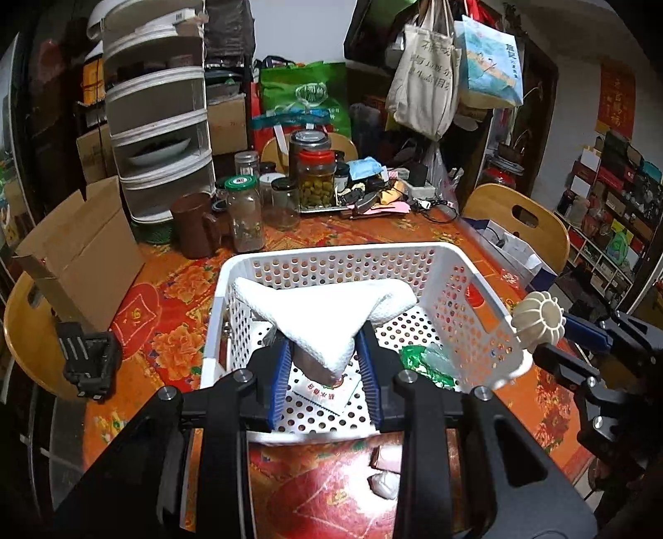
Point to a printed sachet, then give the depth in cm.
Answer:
(330, 394), 27.6 cm

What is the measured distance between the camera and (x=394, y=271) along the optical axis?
34.3 centimetres

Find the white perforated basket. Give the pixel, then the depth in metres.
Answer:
(452, 257), 0.314 metres

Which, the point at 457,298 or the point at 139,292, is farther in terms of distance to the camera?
the point at 139,292

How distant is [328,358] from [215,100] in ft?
2.979

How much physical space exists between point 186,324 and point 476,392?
1.317 feet

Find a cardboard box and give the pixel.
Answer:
[79, 253]

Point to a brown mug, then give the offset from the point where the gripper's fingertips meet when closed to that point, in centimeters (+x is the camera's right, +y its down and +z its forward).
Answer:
[197,226], offset (-23.7, -10.3, 30.4)

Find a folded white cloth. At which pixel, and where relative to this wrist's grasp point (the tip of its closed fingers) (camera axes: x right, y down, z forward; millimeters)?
(327,315), offset (2, -10, -13)

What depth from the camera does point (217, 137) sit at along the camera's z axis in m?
0.771

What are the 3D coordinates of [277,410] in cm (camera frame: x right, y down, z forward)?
(-1.5, 4.7, 7.2)

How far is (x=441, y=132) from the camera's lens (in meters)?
0.720

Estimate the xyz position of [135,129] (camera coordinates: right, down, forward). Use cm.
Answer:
(-34.8, -24.7, 32.7)

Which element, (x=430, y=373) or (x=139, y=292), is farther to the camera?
(x=139, y=292)

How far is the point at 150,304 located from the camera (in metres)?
0.378

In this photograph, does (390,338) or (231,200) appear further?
(231,200)

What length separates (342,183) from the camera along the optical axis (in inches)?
25.58

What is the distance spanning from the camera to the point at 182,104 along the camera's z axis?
36.5 centimetres

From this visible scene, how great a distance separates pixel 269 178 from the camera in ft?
1.861

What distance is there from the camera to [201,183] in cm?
49.6

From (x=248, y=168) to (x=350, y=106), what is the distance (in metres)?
0.742

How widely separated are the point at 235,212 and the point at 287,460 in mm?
393
